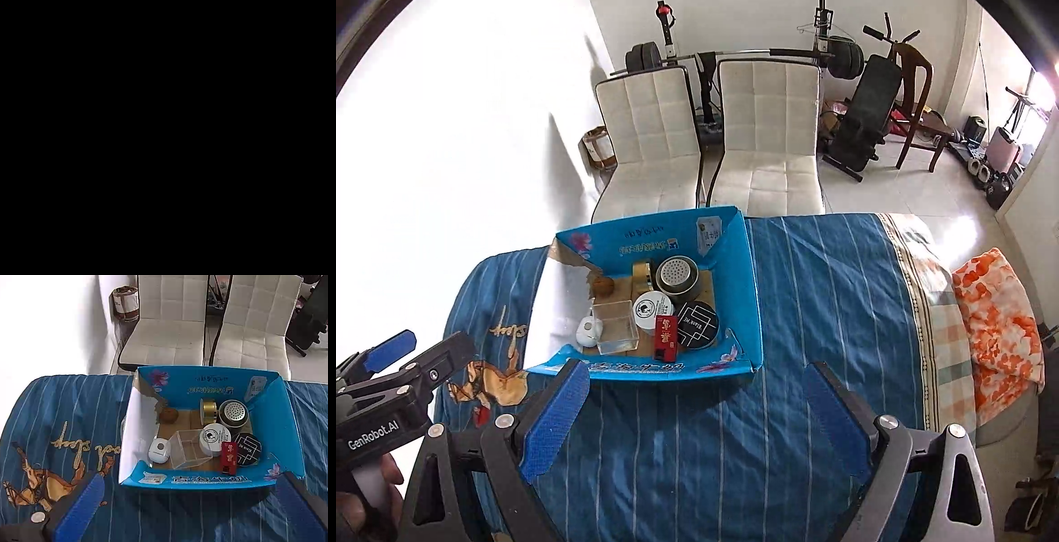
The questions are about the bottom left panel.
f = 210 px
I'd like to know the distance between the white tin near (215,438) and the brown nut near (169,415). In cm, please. around 12.1 centimeters
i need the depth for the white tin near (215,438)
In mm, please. around 446 millimeters
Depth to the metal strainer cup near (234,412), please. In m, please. around 0.448 meters
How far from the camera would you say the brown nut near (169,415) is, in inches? around 19.3 inches
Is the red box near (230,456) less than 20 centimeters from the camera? no
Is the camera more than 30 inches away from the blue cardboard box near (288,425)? no
